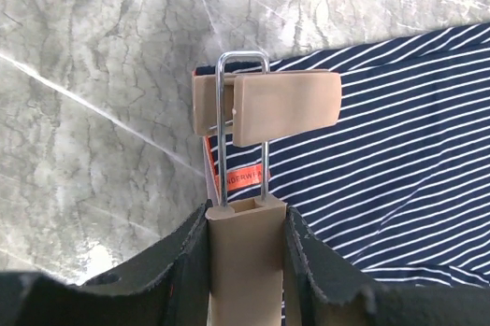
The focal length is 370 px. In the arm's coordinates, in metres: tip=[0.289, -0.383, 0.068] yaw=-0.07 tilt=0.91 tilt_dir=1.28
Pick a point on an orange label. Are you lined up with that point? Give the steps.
Orange label: pixel (246, 177)
Going straight down, the gripper lands at: (250, 213)
Gap right in the picture ≈ 0.007 m
Gap up in the picture ≈ 0.015 m
Picture right, in the arm's axes = (cos(yaw), sin(yaw)) = (cos(-0.07), sin(-0.07)) = (0.998, -0.070)
Picture up, in the arm's axes = (-sin(yaw), cos(yaw)) = (0.070, 0.998)
Move = gap right × picture right + gap up × picture up = 0.007 × (0.998, -0.070) + 0.015 × (0.070, 0.998) = (0.008, 0.014) m
Target = tip + move = (0.289, -0.383) + (0.008, 0.014) = (0.297, -0.369) m
Distance to move = √(0.008² + 0.014²) = 0.016 m
Lined up (within 0.02 m)? 0.016 < 0.02, so yes
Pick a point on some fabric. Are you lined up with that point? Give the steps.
Fabric: pixel (427, 187)
Going straight down, the gripper lands at: (250, 213)
Gap right in the picture ≈ 0.127 m
Gap up in the picture ≈ 0.008 m
Picture right, in the arm's axes = (cos(yaw), sin(yaw)) = (cos(-0.07), sin(-0.07)) = (0.998, -0.070)
Picture up, in the arm's axes = (-sin(yaw), cos(yaw)) = (0.070, 0.998)
Move = gap right × picture right + gap up × picture up = 0.127 × (0.998, -0.070) + 0.008 × (0.070, 0.998) = (0.127, -0.001) m
Target = tip + move = (0.289, -0.383) + (0.127, -0.001) = (0.416, -0.384) m
Distance to move = √(0.127² + (-0.001)²) = 0.127 m
Lined up (within 0.02 m)? 0.127 ≥ 0.02, so no
